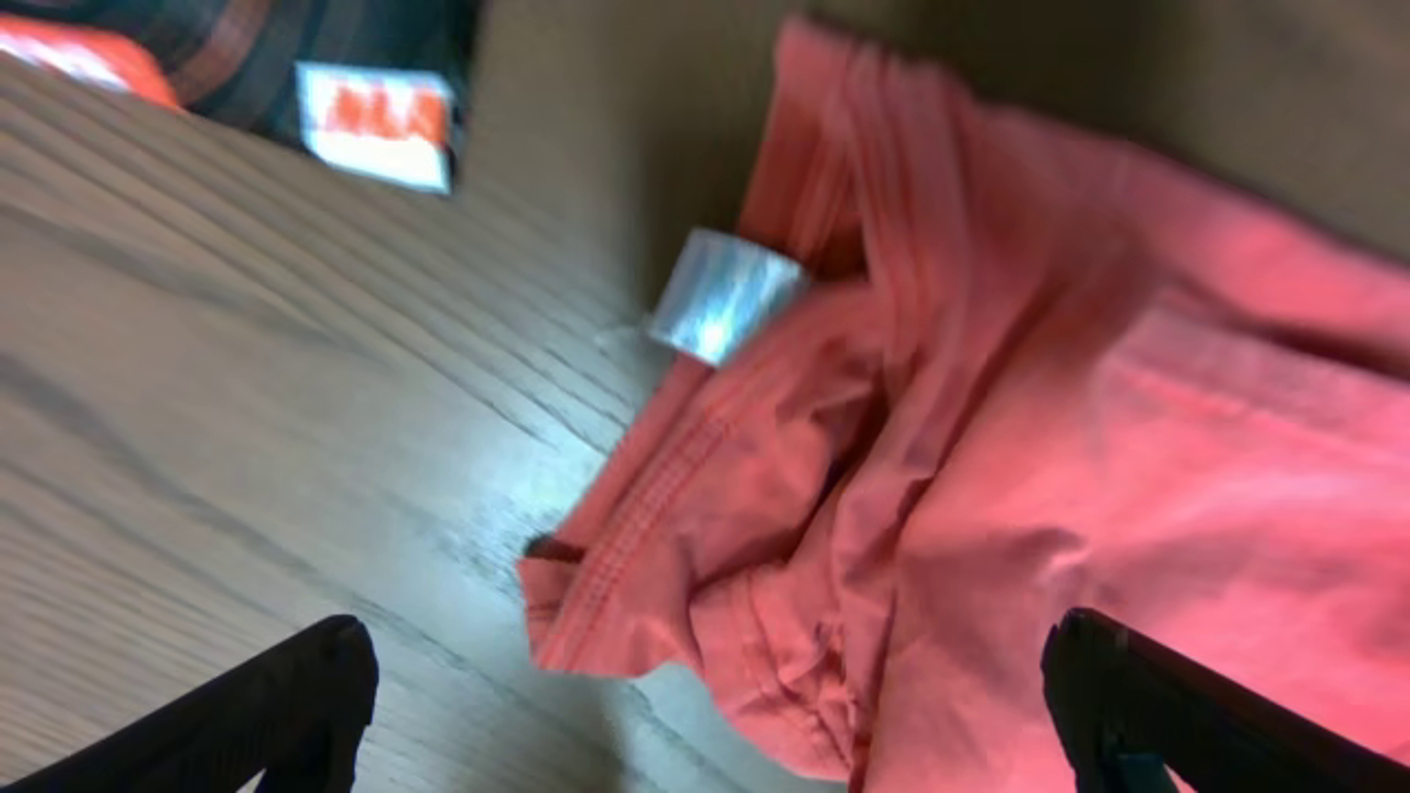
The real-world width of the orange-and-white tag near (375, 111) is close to 3 centimeters.
